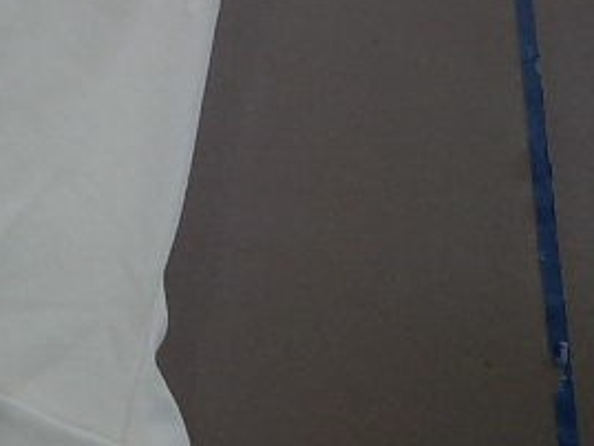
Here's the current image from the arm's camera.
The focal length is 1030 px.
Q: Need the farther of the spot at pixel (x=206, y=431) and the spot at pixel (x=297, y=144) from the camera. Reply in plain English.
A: Between the spot at pixel (x=206, y=431) and the spot at pixel (x=297, y=144), the one lying at greater depth is the spot at pixel (x=297, y=144).
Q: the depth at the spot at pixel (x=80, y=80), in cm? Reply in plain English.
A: The picture puts the spot at pixel (x=80, y=80) at a depth of 29.3cm.
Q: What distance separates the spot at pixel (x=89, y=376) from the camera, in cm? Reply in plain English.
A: The spot at pixel (x=89, y=376) lies at roughly 26.6cm from the camera.
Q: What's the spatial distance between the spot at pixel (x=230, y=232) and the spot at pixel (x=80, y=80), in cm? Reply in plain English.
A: The 3D distance between the spot at pixel (x=230, y=232) and the spot at pixel (x=80, y=80) comes to 6.3cm.
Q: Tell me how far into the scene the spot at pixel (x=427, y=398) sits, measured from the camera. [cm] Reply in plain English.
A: The z-distance from the camera to the spot at pixel (x=427, y=398) is 33.0cm.
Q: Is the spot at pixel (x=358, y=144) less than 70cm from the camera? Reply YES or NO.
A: YES.
